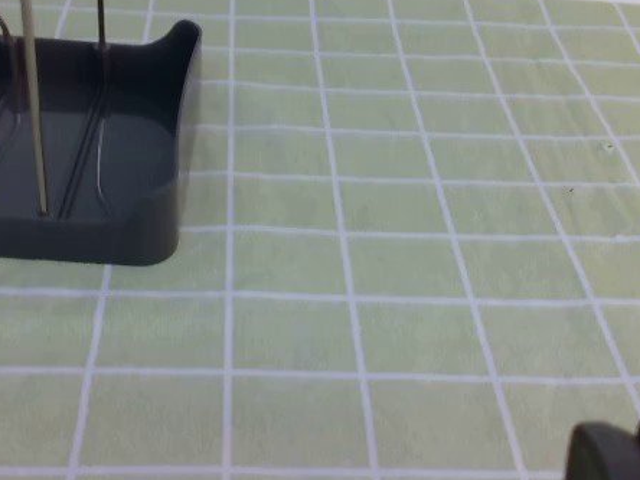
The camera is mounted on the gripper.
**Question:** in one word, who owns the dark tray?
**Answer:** unknown

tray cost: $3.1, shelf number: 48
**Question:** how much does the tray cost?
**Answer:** it costs $3.1

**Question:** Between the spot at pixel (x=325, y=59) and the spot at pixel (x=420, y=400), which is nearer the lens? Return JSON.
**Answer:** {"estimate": "spot at pixel (x=420, y=400)"}

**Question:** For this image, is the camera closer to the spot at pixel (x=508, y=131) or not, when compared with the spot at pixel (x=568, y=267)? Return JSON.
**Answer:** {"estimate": false}

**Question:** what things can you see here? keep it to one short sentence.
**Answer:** a dark tray with some thin sticks or rods in it, a pale green surface with a white grid, and a bit of something dark in the bottom right corner.

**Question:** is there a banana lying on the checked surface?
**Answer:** no, there's no banana on it.

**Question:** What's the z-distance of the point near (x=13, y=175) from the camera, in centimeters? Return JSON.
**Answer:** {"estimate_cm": 39}

